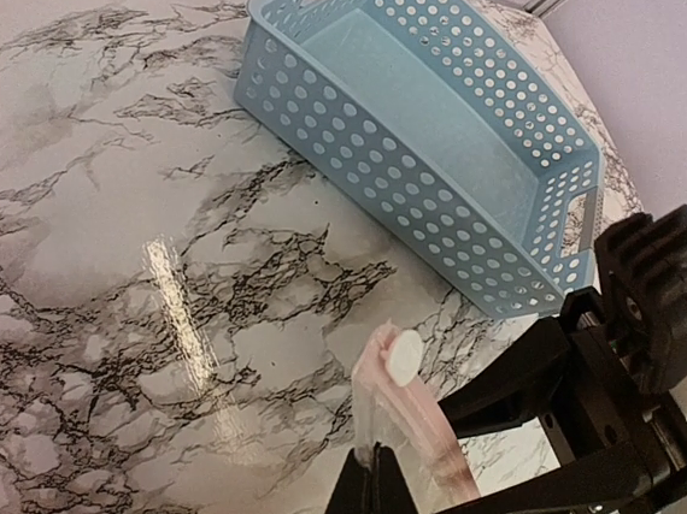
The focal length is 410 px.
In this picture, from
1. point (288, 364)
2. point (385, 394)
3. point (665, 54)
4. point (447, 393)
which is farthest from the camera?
point (665, 54)

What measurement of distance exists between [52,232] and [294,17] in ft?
0.690

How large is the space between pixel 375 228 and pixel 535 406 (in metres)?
0.168

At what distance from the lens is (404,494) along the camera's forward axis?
0.228 feet

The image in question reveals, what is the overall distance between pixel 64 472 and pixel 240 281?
15.2 centimetres

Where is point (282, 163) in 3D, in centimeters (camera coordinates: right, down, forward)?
(-4.2, -6.4, 27.2)

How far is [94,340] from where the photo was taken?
0.189m

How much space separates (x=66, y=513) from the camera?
6.00 inches

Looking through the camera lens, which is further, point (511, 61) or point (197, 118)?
point (511, 61)

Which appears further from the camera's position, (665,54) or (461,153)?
(665,54)

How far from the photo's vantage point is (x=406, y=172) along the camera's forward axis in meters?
0.234

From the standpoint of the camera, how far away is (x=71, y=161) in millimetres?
206

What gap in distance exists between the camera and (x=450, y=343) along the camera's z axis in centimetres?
29.2

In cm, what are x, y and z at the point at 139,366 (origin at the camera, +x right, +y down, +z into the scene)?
(-11.1, 5.9, 19.7)

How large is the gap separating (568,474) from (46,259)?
26.3cm

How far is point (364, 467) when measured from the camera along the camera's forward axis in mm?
81

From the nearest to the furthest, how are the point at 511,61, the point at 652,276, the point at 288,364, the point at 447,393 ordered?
the point at 652,276 < the point at 288,364 < the point at 447,393 < the point at 511,61

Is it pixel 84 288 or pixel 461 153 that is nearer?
pixel 84 288

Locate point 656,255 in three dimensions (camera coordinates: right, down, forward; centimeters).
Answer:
(6.9, 0.0, 7.2)

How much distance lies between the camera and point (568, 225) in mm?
422

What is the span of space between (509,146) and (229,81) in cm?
28.8

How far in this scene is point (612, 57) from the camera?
0.558 m

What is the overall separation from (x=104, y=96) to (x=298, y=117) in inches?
5.27
